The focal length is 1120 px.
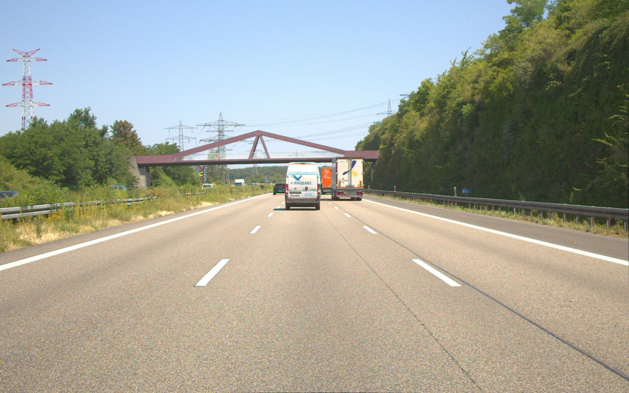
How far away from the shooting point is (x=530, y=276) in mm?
18394

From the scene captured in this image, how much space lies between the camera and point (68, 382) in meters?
8.56

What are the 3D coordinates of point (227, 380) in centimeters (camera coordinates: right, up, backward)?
(-66, -145, -875)

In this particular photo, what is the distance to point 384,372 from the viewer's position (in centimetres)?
906

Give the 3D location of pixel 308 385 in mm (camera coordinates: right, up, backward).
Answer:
(-29, -1459, -8517)

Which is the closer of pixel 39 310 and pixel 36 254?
pixel 39 310

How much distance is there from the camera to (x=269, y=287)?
53.3ft

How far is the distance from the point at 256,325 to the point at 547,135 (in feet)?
171

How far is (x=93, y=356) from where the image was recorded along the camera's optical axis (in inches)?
385

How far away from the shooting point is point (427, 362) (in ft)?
31.2

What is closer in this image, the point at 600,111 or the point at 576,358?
the point at 576,358

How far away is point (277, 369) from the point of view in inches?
362

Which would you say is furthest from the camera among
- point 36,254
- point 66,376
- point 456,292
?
point 36,254

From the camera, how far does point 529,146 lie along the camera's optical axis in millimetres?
65582

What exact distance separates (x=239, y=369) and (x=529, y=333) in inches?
142

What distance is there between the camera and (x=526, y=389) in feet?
27.2

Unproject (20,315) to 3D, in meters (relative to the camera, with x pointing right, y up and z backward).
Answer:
(-3.30, -1.38, -12.69)

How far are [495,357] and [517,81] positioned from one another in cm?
6365

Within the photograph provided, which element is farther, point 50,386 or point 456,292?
point 456,292

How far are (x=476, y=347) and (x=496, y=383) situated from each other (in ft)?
6.18

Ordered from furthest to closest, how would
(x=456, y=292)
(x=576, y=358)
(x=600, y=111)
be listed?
1. (x=600, y=111)
2. (x=456, y=292)
3. (x=576, y=358)

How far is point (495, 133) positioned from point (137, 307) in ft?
224

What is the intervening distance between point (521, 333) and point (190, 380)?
4.11m
